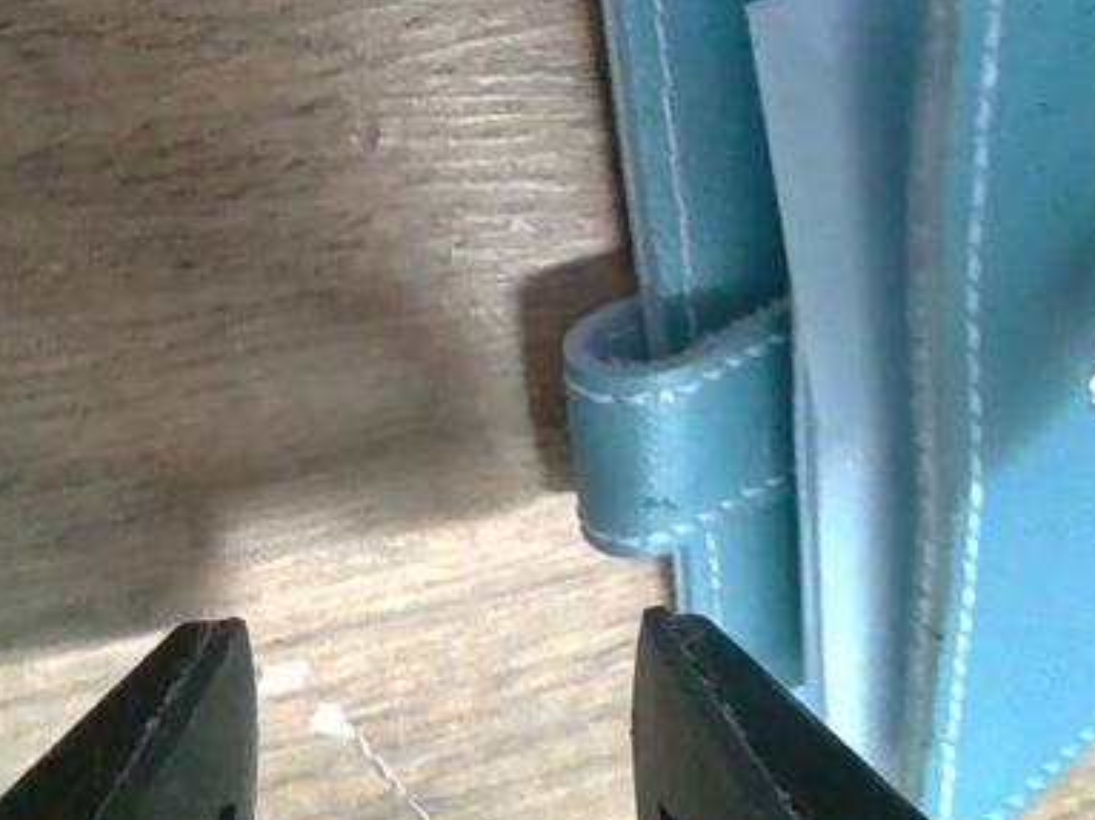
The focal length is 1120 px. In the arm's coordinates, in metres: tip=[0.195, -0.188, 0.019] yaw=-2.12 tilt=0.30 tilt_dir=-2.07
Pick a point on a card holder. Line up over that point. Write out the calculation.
Card holder: pixel (1093, 115)
Spot straight below the gripper: (398, 569)
Gap right in the picture ~ 0.047 m
Gap up in the picture ~ 0.048 m
Picture right, in the arm's axes = (cos(yaw), sin(yaw)) = (cos(-2.12), sin(-2.12)) = (-0.522, -0.853)
Picture up, in the arm's axes = (-sin(yaw), cos(yaw)) = (0.853, -0.522)
Move = gap right * picture right + gap up * picture up = 0.047 * (-0.522, -0.853) + 0.048 * (0.853, -0.522) = (0.016, -0.065) m
New position = tip + move = (0.195, -0.188) + (0.016, -0.065) = (0.211, -0.253) m
Distance to move = sqrt(0.016**2 + (-0.065)**2) = 0.067 m
Already lined up (within 0.02 m)? 0.067 >= 0.02, so no
